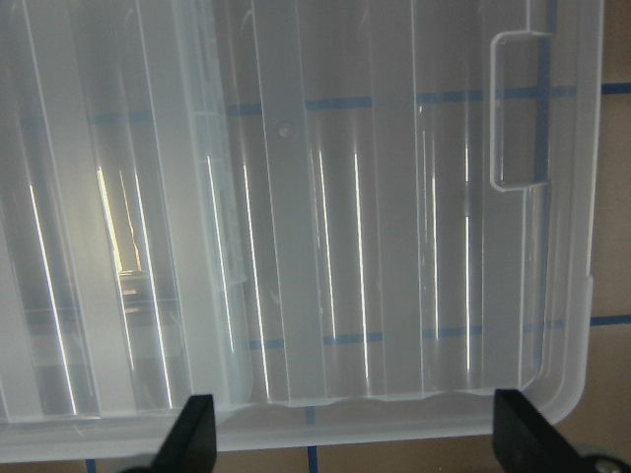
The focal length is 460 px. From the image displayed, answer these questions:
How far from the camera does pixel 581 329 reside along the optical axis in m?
0.285

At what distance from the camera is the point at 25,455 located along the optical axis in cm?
31.7

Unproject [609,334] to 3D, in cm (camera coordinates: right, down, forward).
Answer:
(31.9, 10.7, 49.8)

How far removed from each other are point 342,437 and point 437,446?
0.906 ft

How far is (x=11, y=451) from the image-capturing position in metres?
0.316

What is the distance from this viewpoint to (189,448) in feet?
0.385

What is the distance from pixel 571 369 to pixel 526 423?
7.54 inches

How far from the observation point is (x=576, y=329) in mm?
286

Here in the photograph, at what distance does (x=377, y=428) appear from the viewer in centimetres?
30.0

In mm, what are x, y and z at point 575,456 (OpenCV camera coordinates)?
(63, 54, 112)

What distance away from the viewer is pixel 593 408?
52.0 cm

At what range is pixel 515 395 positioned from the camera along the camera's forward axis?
0.444 feet

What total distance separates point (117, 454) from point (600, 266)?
0.479 meters

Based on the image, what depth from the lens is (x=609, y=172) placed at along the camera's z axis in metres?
0.456

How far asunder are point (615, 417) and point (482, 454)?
0.159 meters

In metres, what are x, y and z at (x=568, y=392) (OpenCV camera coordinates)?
(0.157, 0.098, 0.286)
